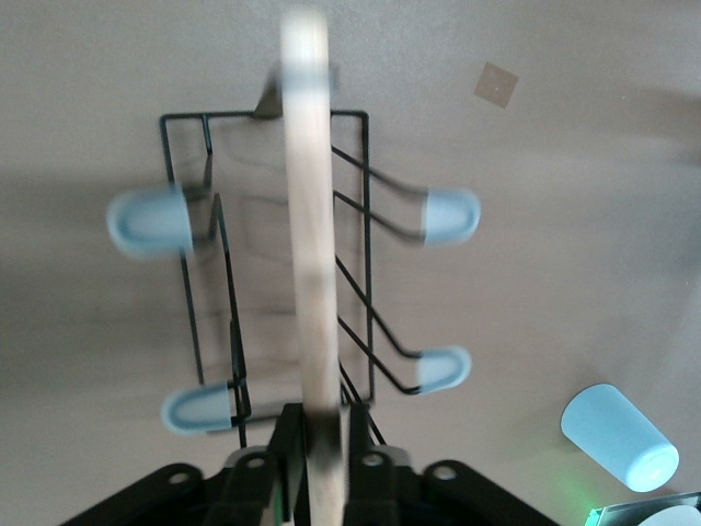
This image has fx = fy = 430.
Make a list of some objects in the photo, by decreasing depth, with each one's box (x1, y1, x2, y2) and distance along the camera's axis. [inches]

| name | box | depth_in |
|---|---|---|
| light blue cup | [561, 384, 679, 492] | 16.5 |
| black wire rack | [159, 110, 411, 447] | 13.6 |
| light blue cup | [422, 188, 481, 245] | 6.6 |
| light blue cup | [106, 185, 194, 259] | 5.6 |

